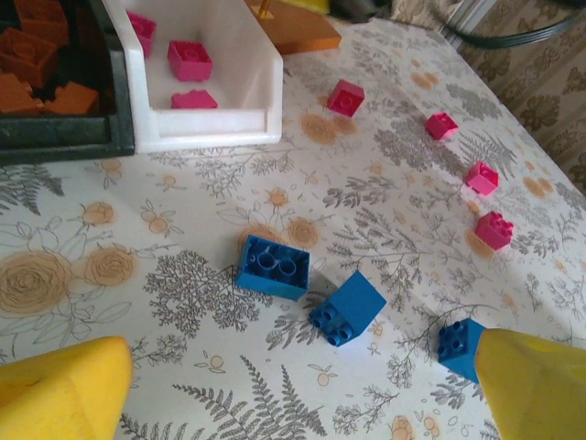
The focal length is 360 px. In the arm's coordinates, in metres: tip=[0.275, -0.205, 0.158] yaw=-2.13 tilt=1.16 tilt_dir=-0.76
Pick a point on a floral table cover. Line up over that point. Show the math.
Floral table cover: pixel (166, 230)
Going straight down, the gripper lands at: (198, 429)
Error right in the image ≈ -0.044 m
Error up in the image ≈ 0.121 m
Image right, in the arm's axes = (cos(yaw), sin(yaw)) = (cos(-2.13), sin(-2.13)) = (-0.531, -0.848)
Image up, in the arm's axes = (-sin(yaw), cos(yaw)) = (0.848, -0.531)
Move = error right × image right + error up × image up = -0.044 × (-0.531, -0.848) + 0.121 × (0.848, -0.531) = (0.126, -0.027) m
Goal = tip + move = (0.275, -0.205) + (0.126, -0.027) = (0.401, -0.232) m
Length of the move = √(0.126² + (-0.027)²) = 0.129 m
Lined up before the move (within 0.02 m)? 0.129 ≥ 0.02, so no
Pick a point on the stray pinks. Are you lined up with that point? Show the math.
Stray pinks: pixel (482, 177)
Going straight down, the gripper lands at: (198, 429)
Error right in the image ≈ 0.296 m
Error up in the image ≈ 0.279 m
Image right, in the arm's axes = (cos(yaw), sin(yaw)) = (cos(-2.13), sin(-2.13)) = (-0.531, -0.848)
Image up, in the arm's axes = (-sin(yaw), cos(yaw)) = (0.848, -0.531)
Move = error right × image right + error up × image up = 0.296 × (-0.531, -0.848) + 0.279 × (0.848, -0.531) = (0.079, -0.399) m
Goal = tip + move = (0.275, -0.205) + (0.079, -0.399) = (0.354, -0.604) m
Length of the move = √(0.079² + (-0.399)²) = 0.407 m
Lined up (within 0.02 m)? 0.407 ≥ 0.02, so no
